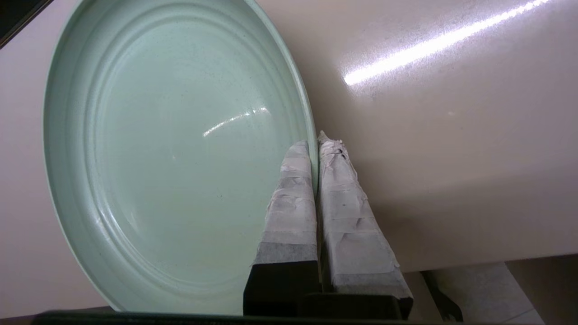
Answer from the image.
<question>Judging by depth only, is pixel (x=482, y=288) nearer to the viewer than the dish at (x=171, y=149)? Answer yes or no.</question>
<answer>No</answer>
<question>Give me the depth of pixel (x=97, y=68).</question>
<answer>190 mm</answer>
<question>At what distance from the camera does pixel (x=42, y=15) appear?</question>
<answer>249 mm</answer>
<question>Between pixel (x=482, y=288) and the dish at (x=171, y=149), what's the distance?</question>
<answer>1096 mm</answer>
